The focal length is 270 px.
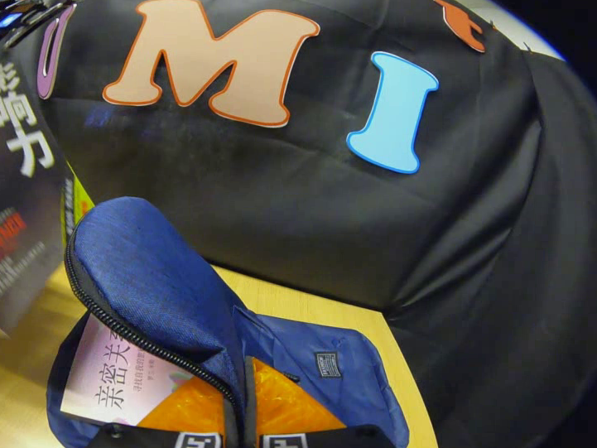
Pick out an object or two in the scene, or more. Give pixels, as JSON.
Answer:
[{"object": "blue schoolbag", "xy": [326, 373]}, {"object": "pink book", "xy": [111, 378]}]

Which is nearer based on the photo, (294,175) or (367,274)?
(294,175)

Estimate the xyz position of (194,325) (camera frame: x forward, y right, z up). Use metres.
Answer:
(0.097, -0.043, -0.049)

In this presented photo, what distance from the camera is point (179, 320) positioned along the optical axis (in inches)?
3.68

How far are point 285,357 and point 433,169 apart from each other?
1.687 ft

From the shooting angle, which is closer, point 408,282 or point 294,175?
point 294,175

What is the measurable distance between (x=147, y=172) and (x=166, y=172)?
0.144ft

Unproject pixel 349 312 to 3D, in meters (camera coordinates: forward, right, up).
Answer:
(0.590, 0.130, -0.234)

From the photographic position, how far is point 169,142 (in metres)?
0.45

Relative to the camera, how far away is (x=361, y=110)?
1.545 ft

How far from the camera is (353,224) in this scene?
1.817 feet

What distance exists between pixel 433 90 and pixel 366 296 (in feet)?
1.91

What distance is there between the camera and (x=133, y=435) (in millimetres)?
42

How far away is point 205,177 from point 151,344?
45.5cm

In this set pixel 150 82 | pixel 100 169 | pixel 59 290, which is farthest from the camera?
pixel 100 169

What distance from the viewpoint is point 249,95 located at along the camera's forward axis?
432 mm

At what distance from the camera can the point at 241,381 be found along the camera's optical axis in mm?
93

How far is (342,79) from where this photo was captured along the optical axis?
44.3 cm
